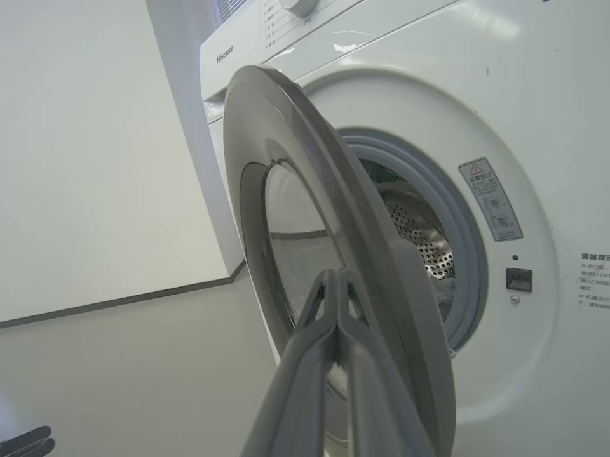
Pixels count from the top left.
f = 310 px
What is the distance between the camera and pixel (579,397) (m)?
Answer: 0.233
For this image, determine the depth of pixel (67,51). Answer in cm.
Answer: 118.5
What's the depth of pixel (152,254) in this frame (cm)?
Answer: 151.4
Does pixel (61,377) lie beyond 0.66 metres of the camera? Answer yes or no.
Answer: Yes
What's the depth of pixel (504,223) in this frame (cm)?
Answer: 25.6
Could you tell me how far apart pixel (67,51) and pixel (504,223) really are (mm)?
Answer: 1570
